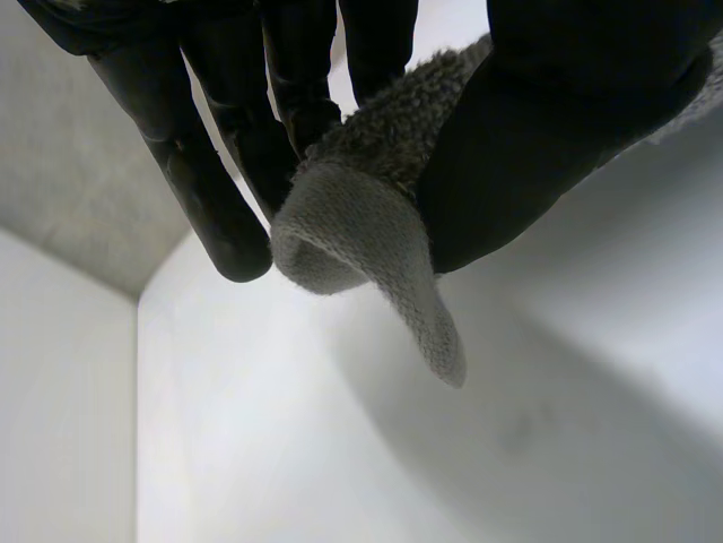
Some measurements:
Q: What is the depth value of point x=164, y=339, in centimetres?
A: 49.6
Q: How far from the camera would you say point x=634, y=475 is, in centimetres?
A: 15.4
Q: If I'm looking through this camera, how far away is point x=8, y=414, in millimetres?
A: 347
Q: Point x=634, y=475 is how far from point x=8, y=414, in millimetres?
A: 424
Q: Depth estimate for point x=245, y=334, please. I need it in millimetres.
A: 380
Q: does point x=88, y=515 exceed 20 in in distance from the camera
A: no
